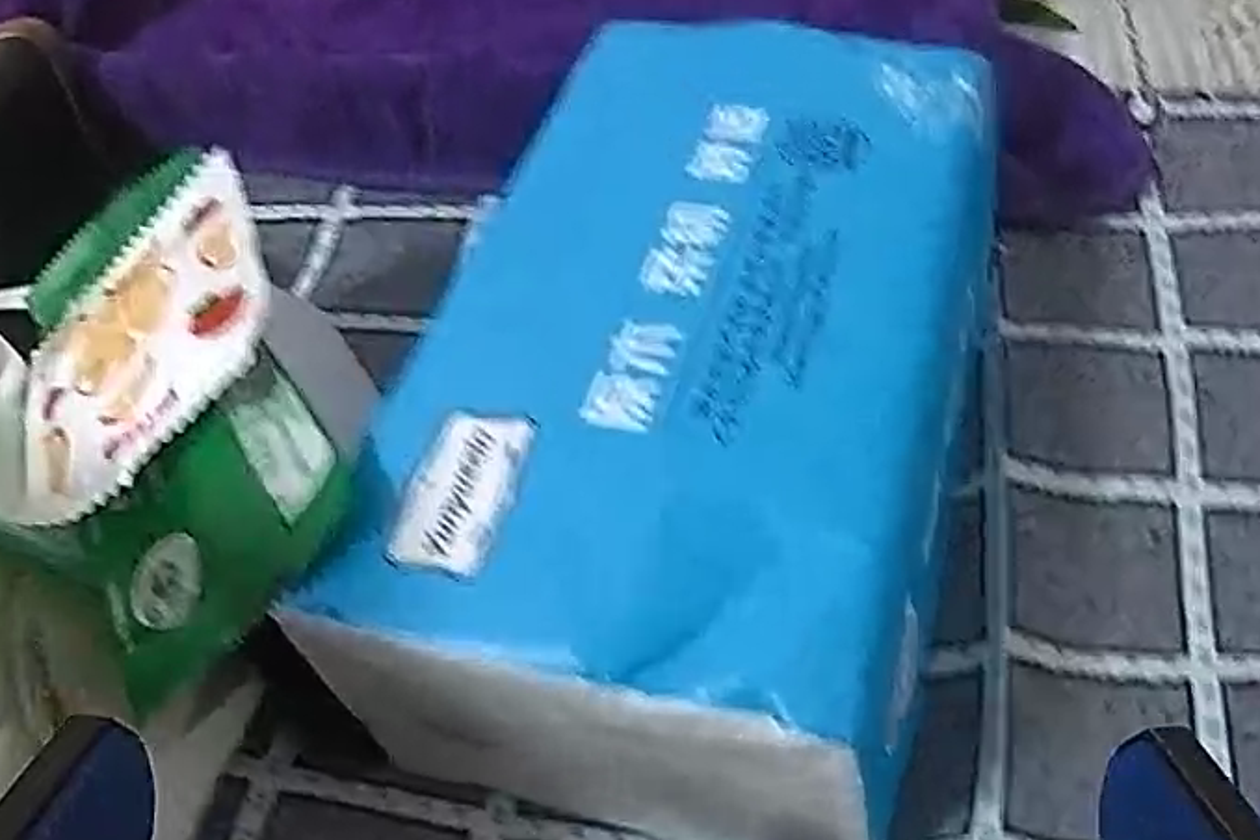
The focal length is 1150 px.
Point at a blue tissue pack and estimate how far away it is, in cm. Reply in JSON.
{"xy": [636, 562], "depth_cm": 15.2}
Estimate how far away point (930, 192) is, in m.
0.192
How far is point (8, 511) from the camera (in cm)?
19.0
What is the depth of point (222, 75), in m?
0.299
